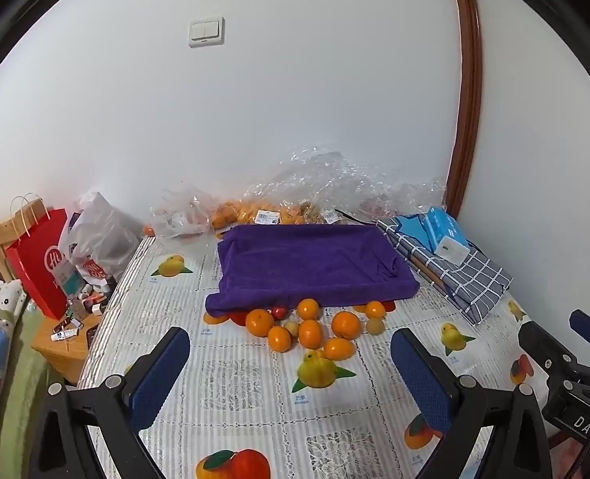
Question: Find which of the purple towel at 310,263 and the surface at 381,418 lies farther from the camera.
Answer: purple towel at 310,263

Question: What's the range from the camera to the worktop at 255,401 (centimeters)? Leave out the unit.
Answer: 24.5

Question: How far is the surface at 419,223 located from the worktop at 255,401 (centimeters)? Leave out the unit.
Answer: 58.4

